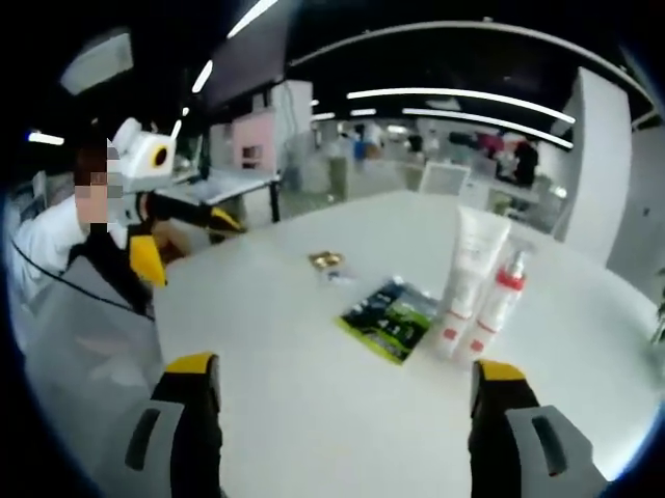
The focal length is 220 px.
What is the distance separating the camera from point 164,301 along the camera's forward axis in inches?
13.11

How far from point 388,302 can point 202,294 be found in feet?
1.15

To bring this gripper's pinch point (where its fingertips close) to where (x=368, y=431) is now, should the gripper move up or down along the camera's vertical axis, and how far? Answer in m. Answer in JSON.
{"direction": "down", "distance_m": 0.122}

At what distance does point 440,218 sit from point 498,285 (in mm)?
592

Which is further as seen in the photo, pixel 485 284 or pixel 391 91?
pixel 391 91

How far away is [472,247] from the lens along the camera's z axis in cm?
21.1

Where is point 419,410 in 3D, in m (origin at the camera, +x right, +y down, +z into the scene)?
(0.082, 0.167, 0.193)

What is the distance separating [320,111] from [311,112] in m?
0.50

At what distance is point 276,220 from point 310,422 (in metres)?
0.84

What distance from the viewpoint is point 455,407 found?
0.19 meters

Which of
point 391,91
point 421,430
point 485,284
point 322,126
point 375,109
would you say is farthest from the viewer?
point 322,126

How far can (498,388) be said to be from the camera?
0.212ft

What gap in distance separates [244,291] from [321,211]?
469mm

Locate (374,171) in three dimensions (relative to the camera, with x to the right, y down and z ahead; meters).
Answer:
(0.373, -1.123, 2.652)

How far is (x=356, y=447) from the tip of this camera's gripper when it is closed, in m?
0.14

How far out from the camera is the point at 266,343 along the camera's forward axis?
27.8cm

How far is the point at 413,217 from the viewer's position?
72.9cm

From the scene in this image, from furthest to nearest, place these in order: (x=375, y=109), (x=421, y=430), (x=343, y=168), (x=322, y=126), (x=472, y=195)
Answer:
(x=322, y=126)
(x=375, y=109)
(x=343, y=168)
(x=472, y=195)
(x=421, y=430)

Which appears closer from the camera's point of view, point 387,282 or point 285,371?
point 285,371

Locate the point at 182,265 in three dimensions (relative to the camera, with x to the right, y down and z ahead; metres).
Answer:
(-0.419, 0.015, 0.455)

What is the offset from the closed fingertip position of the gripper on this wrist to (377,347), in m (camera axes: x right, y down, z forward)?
(0.032, 0.062, 0.148)

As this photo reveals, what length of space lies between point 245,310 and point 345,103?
5281mm

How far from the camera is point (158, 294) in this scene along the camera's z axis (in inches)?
13.74

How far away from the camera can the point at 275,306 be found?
0.35 metres

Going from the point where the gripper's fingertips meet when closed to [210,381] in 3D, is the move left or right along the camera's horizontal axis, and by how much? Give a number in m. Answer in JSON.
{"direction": "left", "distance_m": 0.070}

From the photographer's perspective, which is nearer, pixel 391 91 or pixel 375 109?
pixel 391 91

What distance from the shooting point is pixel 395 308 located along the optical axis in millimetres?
338
